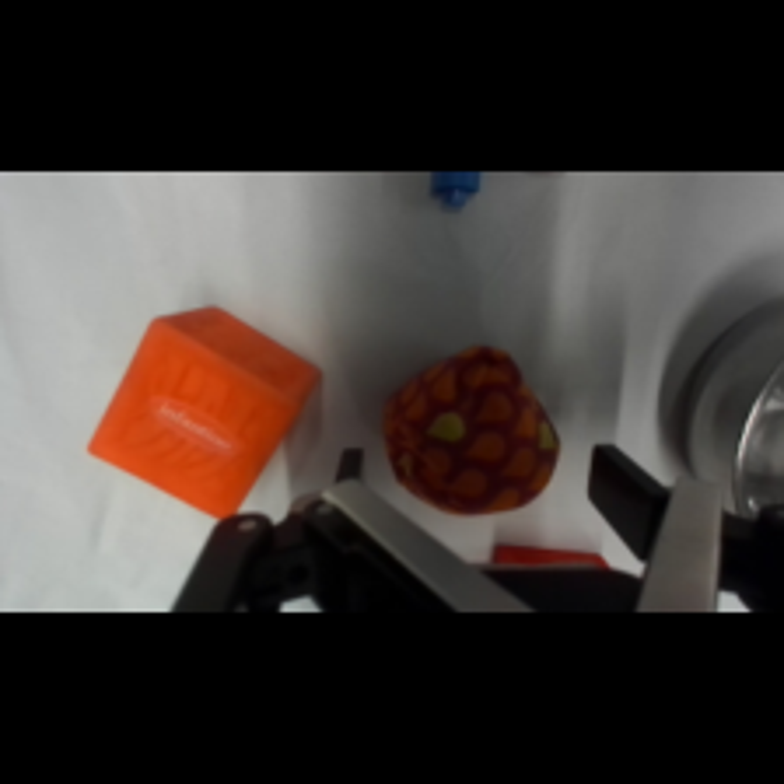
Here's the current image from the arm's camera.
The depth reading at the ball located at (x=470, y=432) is 0.151 m.
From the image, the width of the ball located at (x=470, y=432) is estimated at 0.062 m.
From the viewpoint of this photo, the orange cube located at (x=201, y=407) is 0.143 m away.
